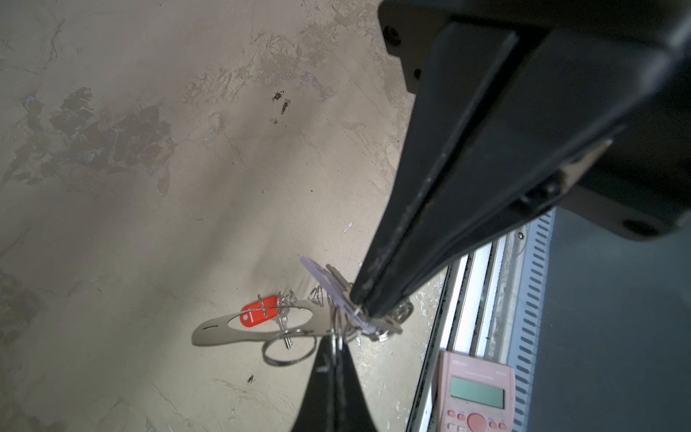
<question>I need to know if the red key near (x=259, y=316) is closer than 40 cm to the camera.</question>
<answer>yes</answer>
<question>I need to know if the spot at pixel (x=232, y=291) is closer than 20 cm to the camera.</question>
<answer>no</answer>
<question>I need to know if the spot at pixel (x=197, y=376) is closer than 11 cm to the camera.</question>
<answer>no</answer>
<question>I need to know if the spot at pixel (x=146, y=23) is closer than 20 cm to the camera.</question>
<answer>no</answer>
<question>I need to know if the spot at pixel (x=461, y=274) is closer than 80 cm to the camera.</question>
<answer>yes</answer>
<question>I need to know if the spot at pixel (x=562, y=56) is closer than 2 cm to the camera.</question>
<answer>no</answer>
